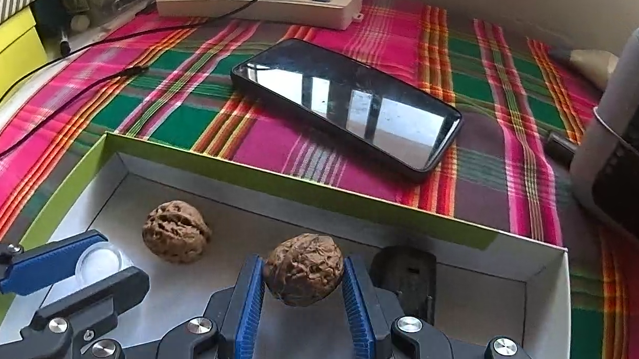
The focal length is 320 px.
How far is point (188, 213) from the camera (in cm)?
13.3
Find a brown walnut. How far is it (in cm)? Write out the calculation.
Location: (305, 269)
Opposite edges: (268, 288), (341, 251)
Size in pixels = √((341 - 268)² + (288 - 251)²) = 82 px
Actual size ≈ 3.0 cm
Distance from the camera = focal length · actual size / size in pixels = 320 · 3.0 / 82 = 11.7 cm
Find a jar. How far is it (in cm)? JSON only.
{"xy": [92, 266], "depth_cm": 11.9}
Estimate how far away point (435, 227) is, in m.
0.122
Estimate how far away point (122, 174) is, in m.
0.177
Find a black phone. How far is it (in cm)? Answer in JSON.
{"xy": [349, 107], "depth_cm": 19.8}
